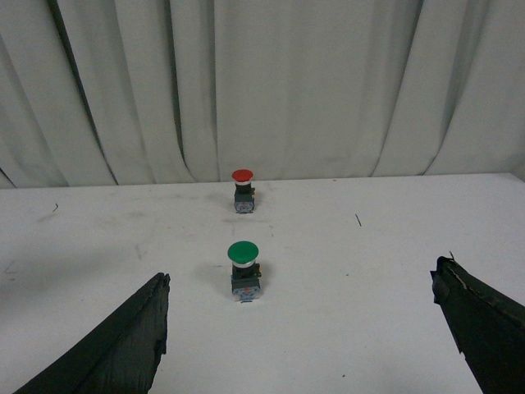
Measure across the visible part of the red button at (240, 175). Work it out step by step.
Real size ≈ 3.7 cm
Edge pixels: (232, 175), (253, 175)
Size in the image = 253 - 232 = 21 px
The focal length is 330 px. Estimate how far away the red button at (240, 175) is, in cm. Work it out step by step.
Depth = focal length · real size / size in the image = 330 · 3.7 / 21 = 58.1 cm
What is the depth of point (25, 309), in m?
0.43
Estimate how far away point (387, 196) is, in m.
0.65
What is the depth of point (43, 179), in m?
0.71
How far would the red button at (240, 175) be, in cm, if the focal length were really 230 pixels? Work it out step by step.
Depth = focal length · real size / size in the image = 230 · 3.7 / 21 = 40.5 cm
